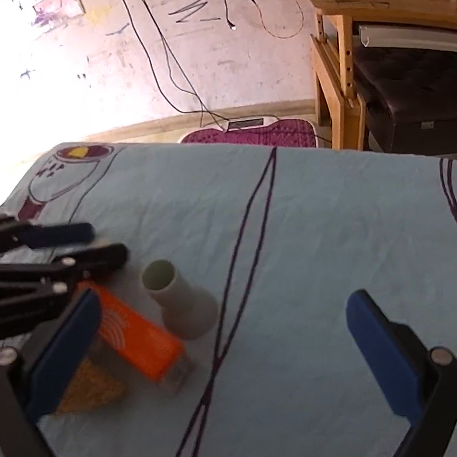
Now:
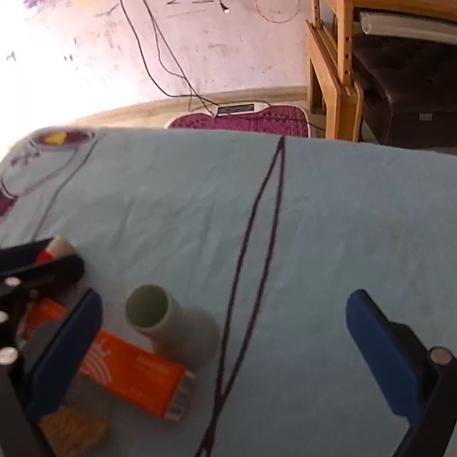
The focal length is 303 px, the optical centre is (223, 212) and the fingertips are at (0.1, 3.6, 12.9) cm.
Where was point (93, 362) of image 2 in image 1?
[112, 329]
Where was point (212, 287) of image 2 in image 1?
[213, 271]
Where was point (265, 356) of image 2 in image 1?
[255, 326]
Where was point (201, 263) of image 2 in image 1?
[204, 252]
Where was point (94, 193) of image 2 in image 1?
[114, 198]
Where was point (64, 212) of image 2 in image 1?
[88, 215]
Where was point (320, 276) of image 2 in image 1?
[301, 261]
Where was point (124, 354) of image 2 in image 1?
[137, 322]
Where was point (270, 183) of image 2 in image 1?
[262, 186]
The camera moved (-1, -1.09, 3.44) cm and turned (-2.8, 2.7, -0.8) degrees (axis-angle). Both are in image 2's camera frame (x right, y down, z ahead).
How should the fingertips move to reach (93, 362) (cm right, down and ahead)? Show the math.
Same point in image 1: (112, 329)
Lens distortion: too large to triangulate
Estimated depth ≈ 11.1 cm
Right of the camera ≈ -5.6 cm
Down from the camera ≈ 6.5 cm
Offset = (right, down, depth) - fingertips = (-5.6, 6.5, 11.1) - (0.1, 3.6, 12.9) = (-5.7, 2.9, -1.8) cm
Between the fingers? no
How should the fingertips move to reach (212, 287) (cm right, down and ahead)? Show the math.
Same point in image 1: (213, 271)
Lens distortion: small
With the camera's turn undone = (213, 271) rotated by (2.8, -2.7, 0.8) degrees = (198, 256)
Shift in y = 256 - 287 = -31 px
Pixels from centre = 256 - 212 = 44 px
Depth = (focal length * move down - pixels from centre * move ahead) / shift = (303 * (-1.09) - 44 * 3.44) / (-31) = (-330.27 - 151.36) / (-31) = -481.63 / (-31) = 15.5 cm
Right of the camera = (x - centre x) * depth / focal length = (212 - 223) * 15.5 / 303 = -0.6 cm
Down from the camera = (y - centre y) * depth / focal length = (287 - 212) * 15.5 / 303 = 3.8 cm
Offset = (right, down, depth) - fingertips = (-0.6, 3.8, 15.5) - (0.1, 3.6, 12.9) = (-0.7, 0.2, 2.6) cm
Between the fingers? no
